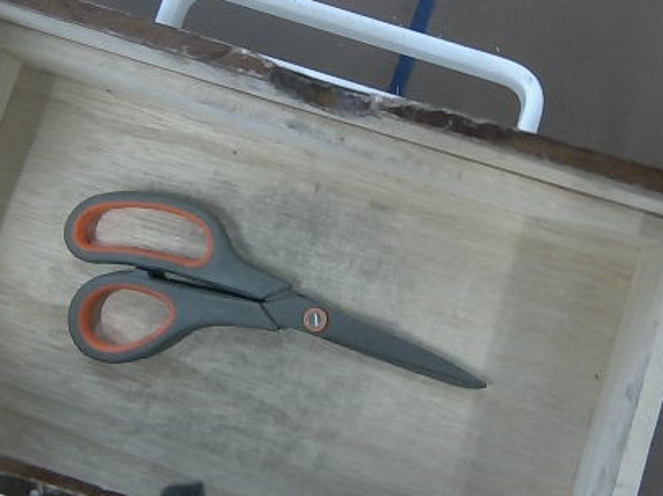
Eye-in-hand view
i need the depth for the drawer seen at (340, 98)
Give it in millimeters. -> Close to 304 mm.
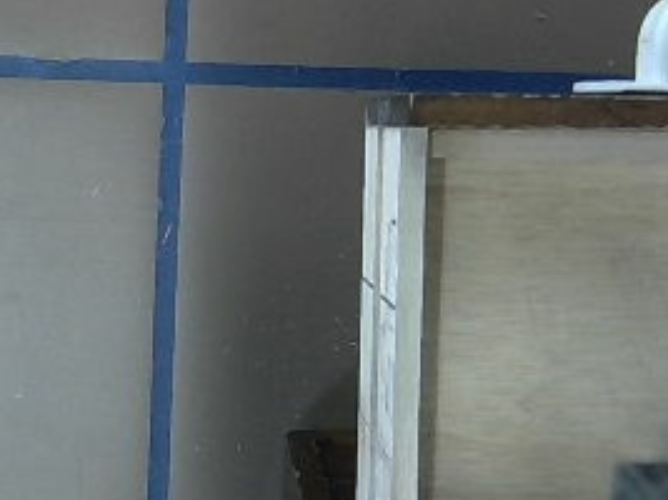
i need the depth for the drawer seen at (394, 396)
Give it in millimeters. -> Close to 390 mm.
